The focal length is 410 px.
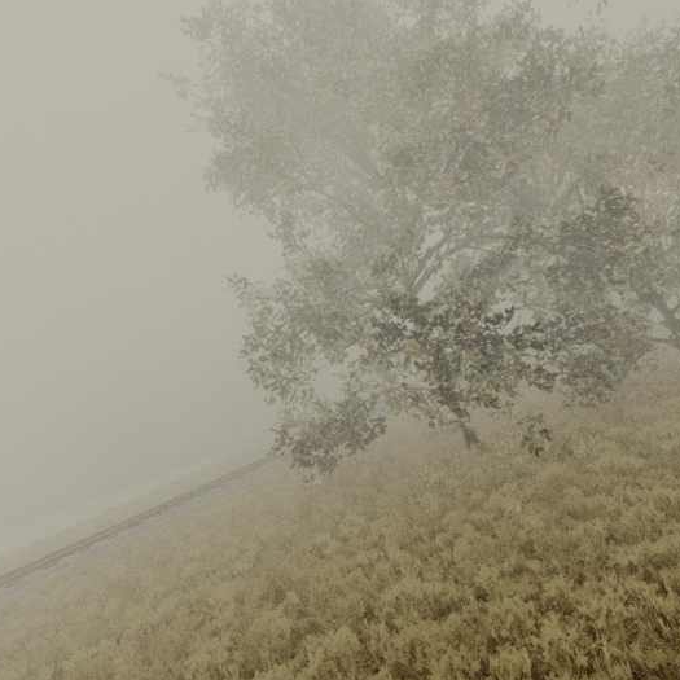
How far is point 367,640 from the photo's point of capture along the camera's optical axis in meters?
5.97

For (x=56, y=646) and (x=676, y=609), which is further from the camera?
(x=56, y=646)

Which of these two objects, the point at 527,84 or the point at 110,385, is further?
the point at 110,385

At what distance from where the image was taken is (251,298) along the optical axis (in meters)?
12.5

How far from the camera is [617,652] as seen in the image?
4781 millimetres

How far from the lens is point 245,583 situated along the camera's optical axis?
30.2ft

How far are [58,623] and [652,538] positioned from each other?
13679 mm

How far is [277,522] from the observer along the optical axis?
13823 millimetres

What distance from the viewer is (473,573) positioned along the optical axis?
22.8 feet

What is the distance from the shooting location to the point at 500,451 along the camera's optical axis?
41.0 ft

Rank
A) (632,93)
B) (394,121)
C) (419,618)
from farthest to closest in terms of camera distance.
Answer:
(632,93) → (394,121) → (419,618)

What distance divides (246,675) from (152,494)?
2981 cm

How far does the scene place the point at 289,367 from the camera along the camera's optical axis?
12.1 meters

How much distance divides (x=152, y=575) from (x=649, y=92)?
19788mm

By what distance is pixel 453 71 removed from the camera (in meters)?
9.93

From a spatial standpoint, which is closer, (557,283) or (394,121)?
(557,283)

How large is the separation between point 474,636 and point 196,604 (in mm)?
5982

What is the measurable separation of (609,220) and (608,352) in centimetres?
539

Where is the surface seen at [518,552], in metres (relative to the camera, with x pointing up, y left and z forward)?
(-3.89, -3.23, 7.80)

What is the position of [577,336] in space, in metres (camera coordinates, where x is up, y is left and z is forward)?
(0.10, -6.57, 12.03)

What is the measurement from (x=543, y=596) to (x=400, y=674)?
224 cm

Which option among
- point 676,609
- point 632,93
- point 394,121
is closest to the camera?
point 676,609
